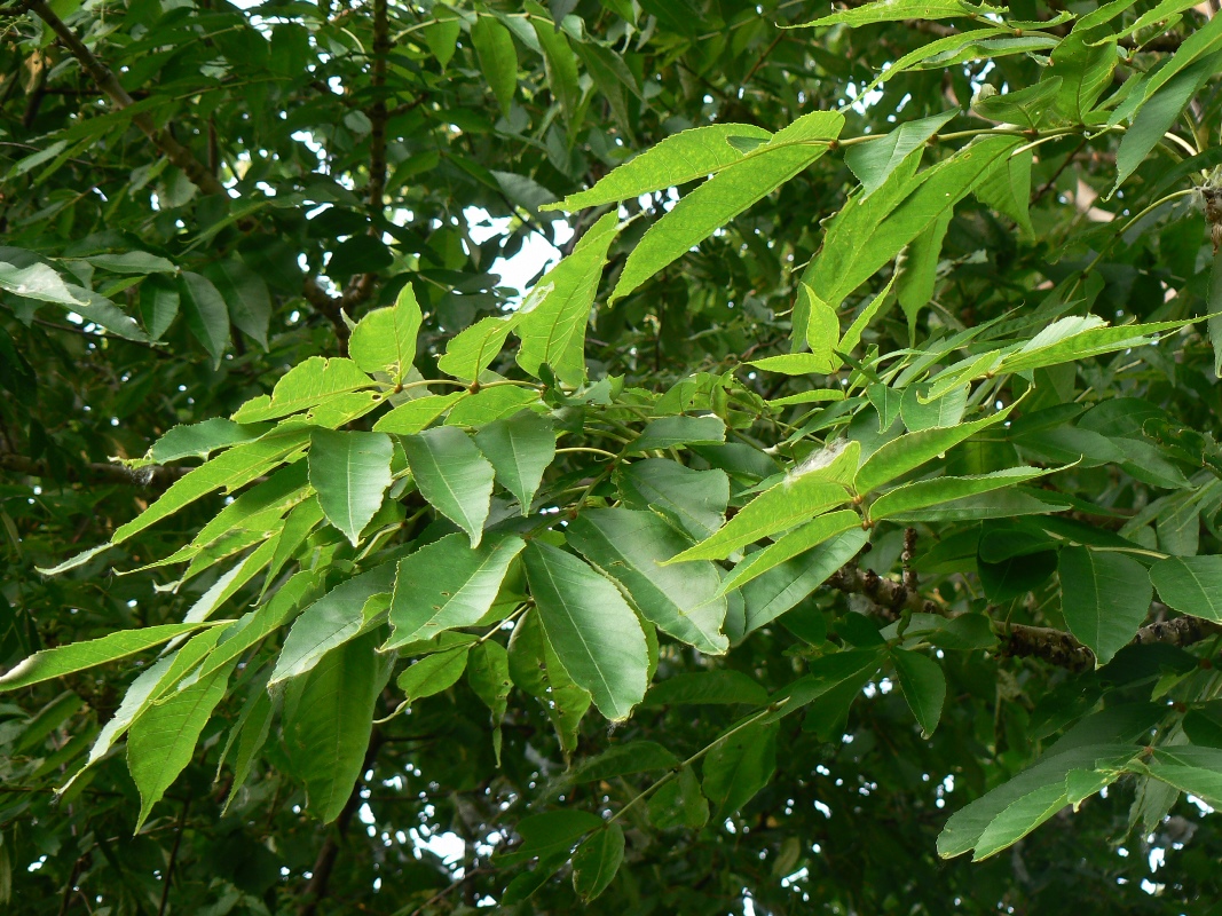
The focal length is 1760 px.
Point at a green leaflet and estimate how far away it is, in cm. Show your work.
Position in the image: (728, 195)
Opposite edges: (612, 294), (841, 113)
Size in the image = √((841 - 612)² + (294 - 113)²) = 292 px
Physical size ≈ 13.7 cm
Depth = focal length × physical size / size in the image = 1760 × 13.7 / 292 = 82.6 cm
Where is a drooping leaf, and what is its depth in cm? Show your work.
Position in the image: (589, 628)
Opposite edges: (538, 542), (635, 705)
Size in the image = √((635 - 538)² + (705 - 542)²) = 190 px
Physical size ≈ 7.8 cm
Depth = focal length × physical size / size in the image = 1760 × 7.8 / 190 = 72.3 cm
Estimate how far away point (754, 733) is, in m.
1.041
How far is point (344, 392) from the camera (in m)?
0.789
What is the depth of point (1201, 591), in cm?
82.3
